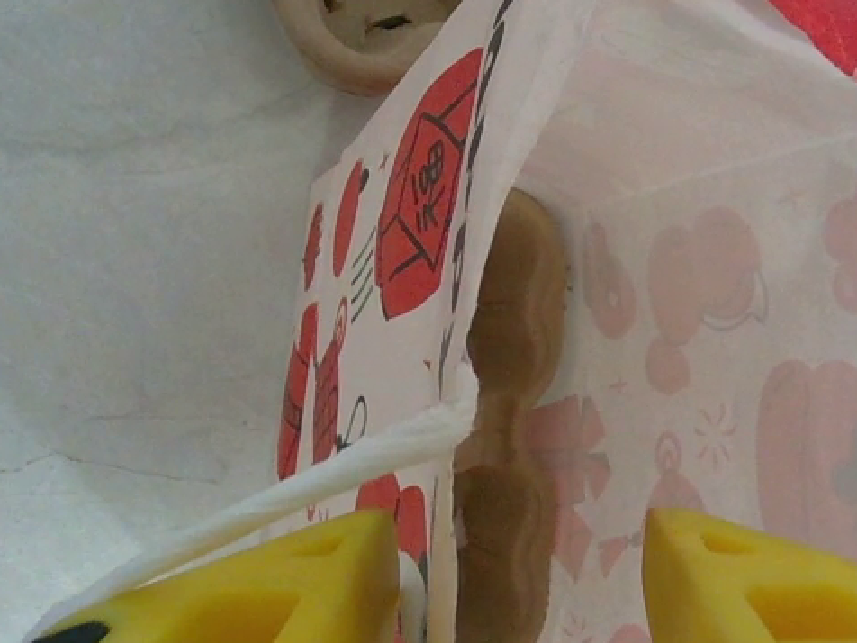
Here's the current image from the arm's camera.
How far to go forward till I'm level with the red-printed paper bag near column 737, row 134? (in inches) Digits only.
4.4
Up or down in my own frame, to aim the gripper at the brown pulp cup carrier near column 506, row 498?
down
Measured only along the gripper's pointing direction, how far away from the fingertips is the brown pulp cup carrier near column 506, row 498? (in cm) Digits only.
15.4
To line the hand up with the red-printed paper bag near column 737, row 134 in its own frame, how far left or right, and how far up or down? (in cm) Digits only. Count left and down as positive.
(-5.7, -2.6)
